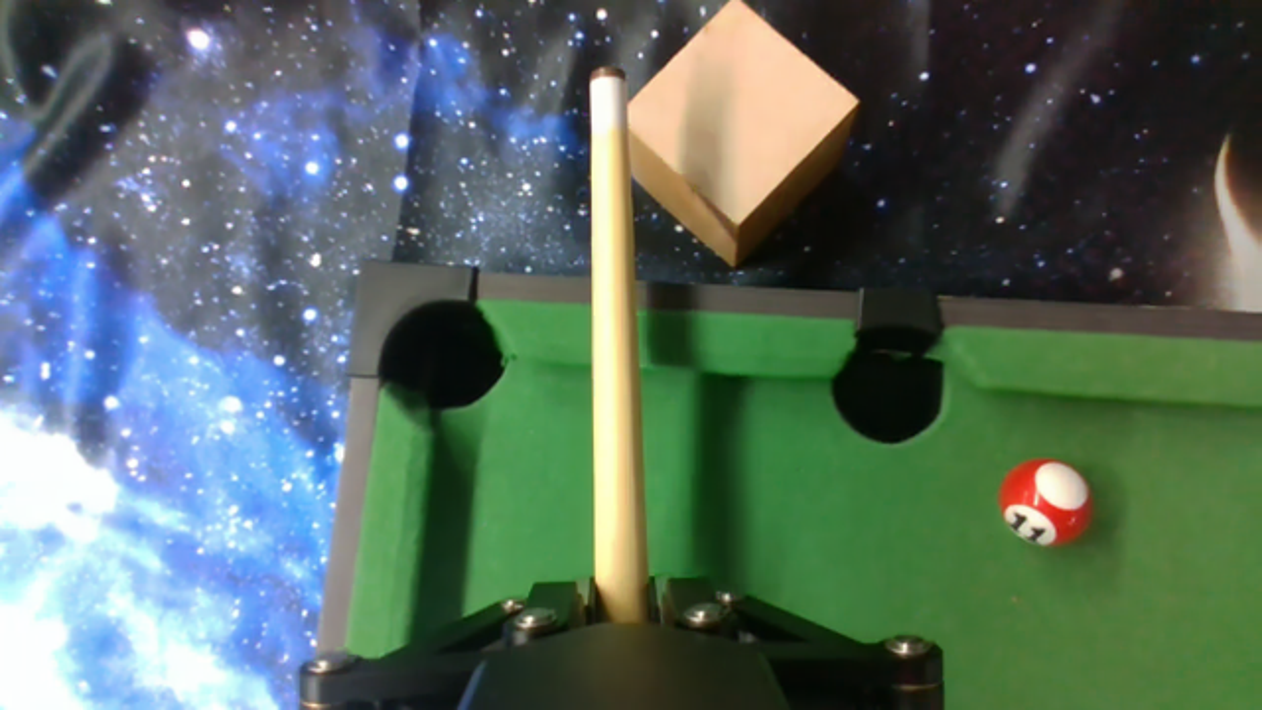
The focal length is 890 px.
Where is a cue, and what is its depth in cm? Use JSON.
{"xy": [620, 549], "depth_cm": 16.9}
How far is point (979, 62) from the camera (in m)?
0.35
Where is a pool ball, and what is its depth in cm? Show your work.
Location: (1046, 494)
Opposite edges: (1046, 460), (1046, 545)
Size in pixels = 545 − 460 = 85 px
Physical size ≈ 2.4 cm
Depth = focal length × physical size / size in pixels = 890 × 2.4 / 85 = 25.1 cm
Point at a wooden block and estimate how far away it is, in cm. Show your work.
Location: (742, 115)
Opposite edges: (663, 204), (806, 58)
Size in pixels = √((806 − 663)² + (204 − 58)²) = 204 px
Physical size ≈ 7.3 cm
Depth = focal length × physical size / size in pixels = 890 × 7.3 / 204 = 31.8 cm
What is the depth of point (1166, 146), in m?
0.34
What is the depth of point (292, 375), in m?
0.35
